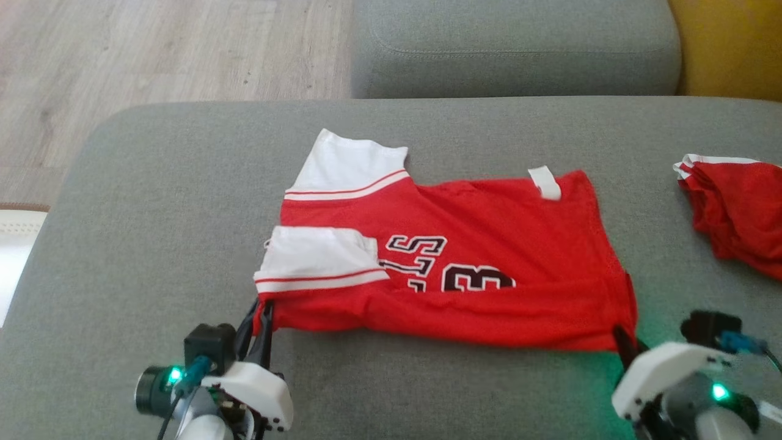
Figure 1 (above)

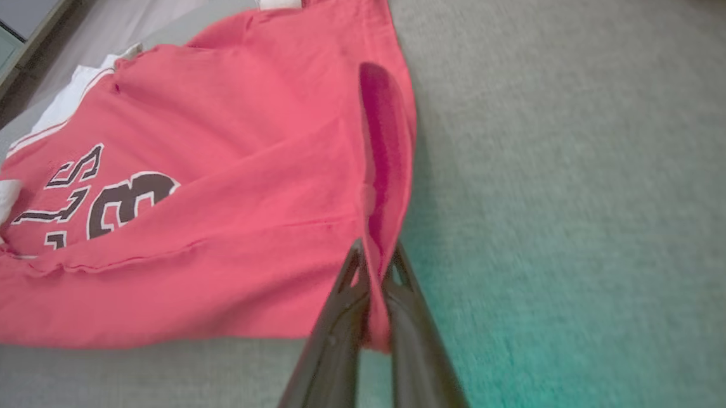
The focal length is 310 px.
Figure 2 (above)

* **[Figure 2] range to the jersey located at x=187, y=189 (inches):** 5.9
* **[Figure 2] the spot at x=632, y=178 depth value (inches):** 4.1
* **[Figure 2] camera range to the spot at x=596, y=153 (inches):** 4.5
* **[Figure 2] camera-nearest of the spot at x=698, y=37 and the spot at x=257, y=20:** spot at x=698, y=37
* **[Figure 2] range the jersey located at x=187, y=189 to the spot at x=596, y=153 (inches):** 6.8
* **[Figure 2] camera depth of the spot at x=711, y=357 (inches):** 3.1
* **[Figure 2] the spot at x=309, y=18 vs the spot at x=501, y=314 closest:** spot at x=501, y=314
